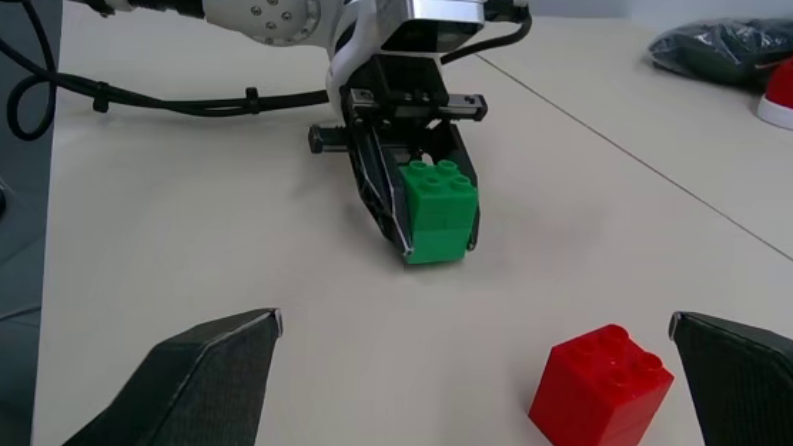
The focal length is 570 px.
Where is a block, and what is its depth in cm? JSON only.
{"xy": [602, 386], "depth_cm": 18.0}
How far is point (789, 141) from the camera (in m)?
0.525
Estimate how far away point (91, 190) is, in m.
0.291
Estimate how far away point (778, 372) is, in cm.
7.1
